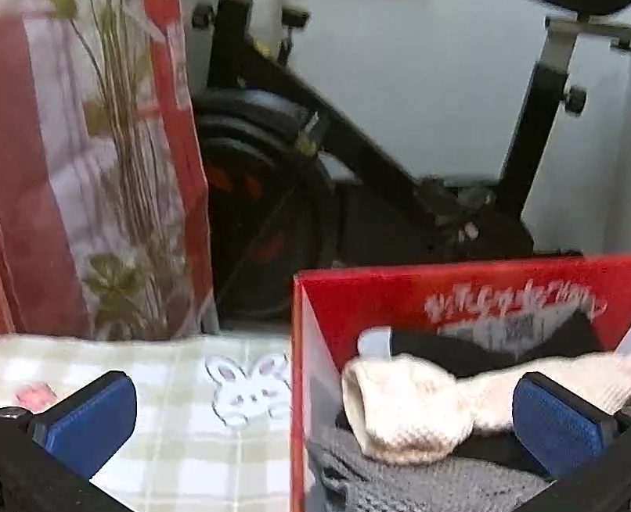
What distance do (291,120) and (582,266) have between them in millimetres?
745

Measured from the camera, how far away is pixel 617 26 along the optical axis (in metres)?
0.875

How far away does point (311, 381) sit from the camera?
348mm

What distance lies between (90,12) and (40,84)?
0.138 metres

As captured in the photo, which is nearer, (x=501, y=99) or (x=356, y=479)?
(x=356, y=479)

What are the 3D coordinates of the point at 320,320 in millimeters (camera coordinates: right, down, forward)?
(4, 47, 429)

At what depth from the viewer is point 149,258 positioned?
2.915 ft

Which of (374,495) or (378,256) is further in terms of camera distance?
(378,256)

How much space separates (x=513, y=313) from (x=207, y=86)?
0.835 m

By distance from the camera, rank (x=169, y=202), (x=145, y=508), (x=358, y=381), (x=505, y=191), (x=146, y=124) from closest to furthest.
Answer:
(x=358, y=381) < (x=145, y=508) < (x=146, y=124) < (x=169, y=202) < (x=505, y=191)

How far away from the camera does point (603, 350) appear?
416 millimetres

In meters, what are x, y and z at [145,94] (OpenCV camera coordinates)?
(-0.256, -0.242, 0.832)

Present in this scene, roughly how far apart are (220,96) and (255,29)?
15.3cm

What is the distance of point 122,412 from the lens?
13.0 cm

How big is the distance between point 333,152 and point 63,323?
612 millimetres

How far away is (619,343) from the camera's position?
44.6 centimetres

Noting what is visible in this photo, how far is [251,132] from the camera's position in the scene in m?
1.079

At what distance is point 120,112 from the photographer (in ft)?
2.538

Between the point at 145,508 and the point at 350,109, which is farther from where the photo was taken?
the point at 350,109

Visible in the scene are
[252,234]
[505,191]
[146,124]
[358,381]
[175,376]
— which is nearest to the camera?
[358,381]

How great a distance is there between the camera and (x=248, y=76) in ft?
3.460

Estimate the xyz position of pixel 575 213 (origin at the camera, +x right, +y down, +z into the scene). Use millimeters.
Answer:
(648, -104, 1358)

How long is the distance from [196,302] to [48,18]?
59.3 centimetres
